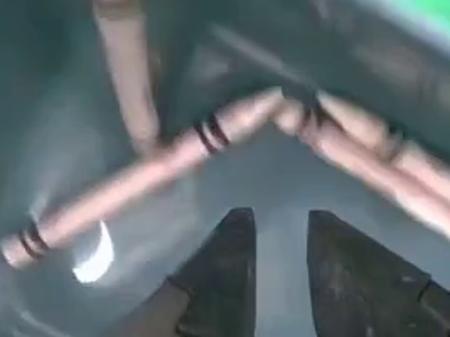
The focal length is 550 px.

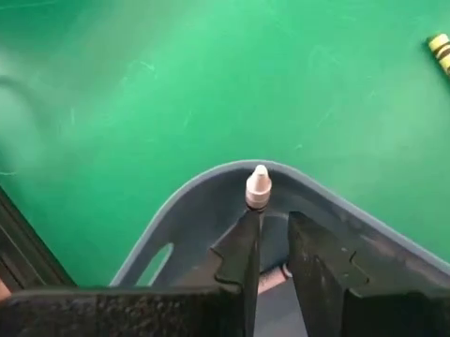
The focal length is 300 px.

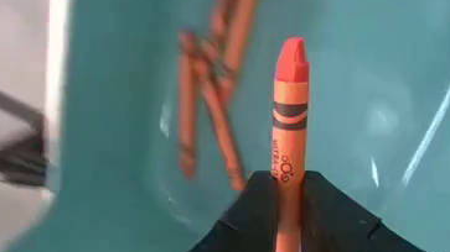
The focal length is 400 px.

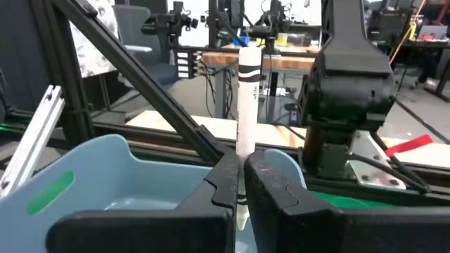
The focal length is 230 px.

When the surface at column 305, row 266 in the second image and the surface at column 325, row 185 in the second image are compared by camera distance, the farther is the surface at column 325, row 185 in the second image.
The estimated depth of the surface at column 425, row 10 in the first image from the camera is 14 cm.
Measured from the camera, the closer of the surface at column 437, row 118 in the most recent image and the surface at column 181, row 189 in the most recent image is the surface at column 181, row 189 in the most recent image.
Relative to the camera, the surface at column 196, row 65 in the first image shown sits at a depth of 15 cm.
